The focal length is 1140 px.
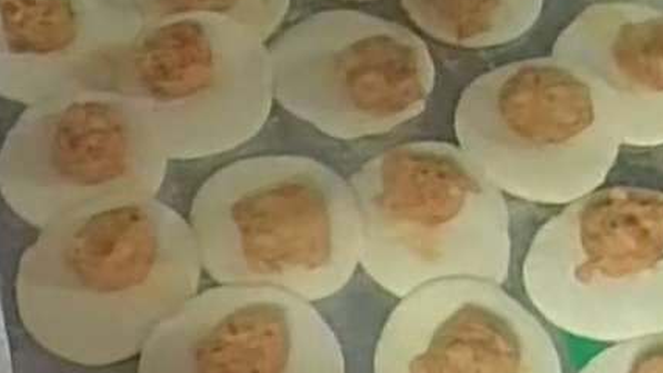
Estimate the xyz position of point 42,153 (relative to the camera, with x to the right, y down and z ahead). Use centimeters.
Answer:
(-15.3, -1.8, 60.3)

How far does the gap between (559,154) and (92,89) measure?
25.4 cm

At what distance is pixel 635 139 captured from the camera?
60.8 cm

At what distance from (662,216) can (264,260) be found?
0.196 metres

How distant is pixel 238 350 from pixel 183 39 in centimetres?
17.6

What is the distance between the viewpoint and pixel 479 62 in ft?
2.100

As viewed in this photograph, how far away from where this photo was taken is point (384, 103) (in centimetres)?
61.1

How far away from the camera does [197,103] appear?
640 millimetres

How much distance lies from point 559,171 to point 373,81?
0.357ft

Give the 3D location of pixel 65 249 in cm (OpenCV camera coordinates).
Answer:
(-13.2, 3.1, 56.4)

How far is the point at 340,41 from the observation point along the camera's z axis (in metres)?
0.634

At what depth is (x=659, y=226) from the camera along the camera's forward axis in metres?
0.558

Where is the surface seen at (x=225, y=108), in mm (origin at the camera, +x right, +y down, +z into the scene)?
(-60, -44, 643)

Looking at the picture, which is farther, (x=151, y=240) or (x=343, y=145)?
(x=343, y=145)

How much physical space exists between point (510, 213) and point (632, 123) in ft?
0.274

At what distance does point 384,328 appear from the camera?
0.566m

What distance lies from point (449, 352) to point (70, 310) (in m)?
0.190

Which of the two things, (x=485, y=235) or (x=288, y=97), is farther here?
(x=288, y=97)

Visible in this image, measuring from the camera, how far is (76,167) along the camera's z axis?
589 millimetres

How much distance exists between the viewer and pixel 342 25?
2.106ft

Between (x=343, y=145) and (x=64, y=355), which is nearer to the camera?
(x=64, y=355)
